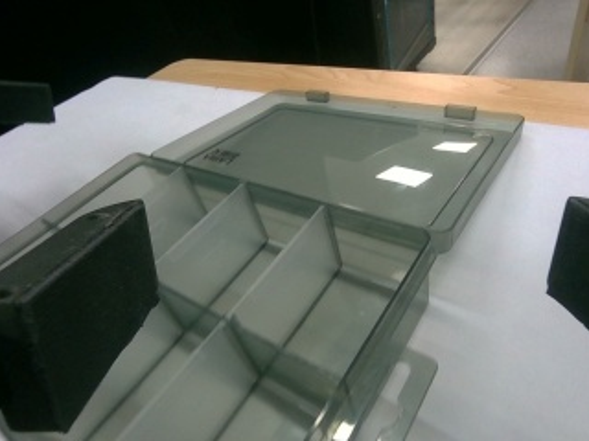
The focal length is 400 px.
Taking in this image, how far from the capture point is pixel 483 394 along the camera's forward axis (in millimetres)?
140

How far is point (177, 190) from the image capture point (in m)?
0.228

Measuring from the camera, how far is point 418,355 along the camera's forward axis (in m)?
0.122

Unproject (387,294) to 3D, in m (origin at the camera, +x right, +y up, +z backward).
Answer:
(0.042, -0.034, -0.180)

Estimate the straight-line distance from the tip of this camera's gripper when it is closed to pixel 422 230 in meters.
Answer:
0.044

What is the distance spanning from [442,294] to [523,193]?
8.0 cm

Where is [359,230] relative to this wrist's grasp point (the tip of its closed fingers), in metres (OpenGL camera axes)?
(0.011, 0.002, -0.057)

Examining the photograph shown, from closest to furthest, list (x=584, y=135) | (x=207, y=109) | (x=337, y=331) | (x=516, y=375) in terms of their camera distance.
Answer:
(x=516, y=375)
(x=337, y=331)
(x=584, y=135)
(x=207, y=109)

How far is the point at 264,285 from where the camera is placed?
0.152 metres

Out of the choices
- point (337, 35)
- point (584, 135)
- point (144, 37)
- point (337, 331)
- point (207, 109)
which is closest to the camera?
point (337, 331)

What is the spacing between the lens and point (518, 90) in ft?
1.045

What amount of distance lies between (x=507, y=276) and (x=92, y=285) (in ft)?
0.542

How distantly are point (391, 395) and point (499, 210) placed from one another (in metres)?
0.130

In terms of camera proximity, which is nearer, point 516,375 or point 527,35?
point 516,375

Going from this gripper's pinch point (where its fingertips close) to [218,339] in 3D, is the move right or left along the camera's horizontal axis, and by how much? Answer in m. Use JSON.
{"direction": "left", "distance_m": 0.043}

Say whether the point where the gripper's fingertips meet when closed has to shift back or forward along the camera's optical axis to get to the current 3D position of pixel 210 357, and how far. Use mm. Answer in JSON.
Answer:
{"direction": "forward", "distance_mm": 27}

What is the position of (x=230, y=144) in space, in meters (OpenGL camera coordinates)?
(-0.046, 0.056, -0.295)

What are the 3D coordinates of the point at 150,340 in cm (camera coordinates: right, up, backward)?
(-6.2, -5.2, -17.8)

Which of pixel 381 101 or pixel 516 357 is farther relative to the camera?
pixel 381 101

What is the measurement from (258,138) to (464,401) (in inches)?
8.78

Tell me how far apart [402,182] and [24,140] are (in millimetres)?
402

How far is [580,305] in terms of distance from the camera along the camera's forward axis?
70mm

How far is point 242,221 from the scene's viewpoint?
0.205 metres

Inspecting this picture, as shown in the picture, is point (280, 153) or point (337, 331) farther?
point (280, 153)

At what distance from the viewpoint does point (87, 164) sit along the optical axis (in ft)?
1.178

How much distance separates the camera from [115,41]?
37.58 inches

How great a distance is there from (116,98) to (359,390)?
449 mm
